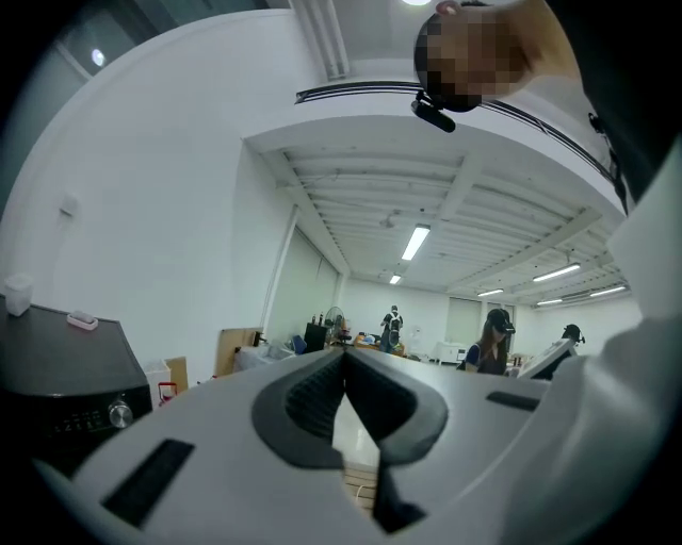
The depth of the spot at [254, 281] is 156.0cm.
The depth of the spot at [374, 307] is 555.9cm.
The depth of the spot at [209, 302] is 105.8cm.
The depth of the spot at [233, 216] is 117.9cm.
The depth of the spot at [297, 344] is 234.6cm.
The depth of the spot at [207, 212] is 93.2cm.
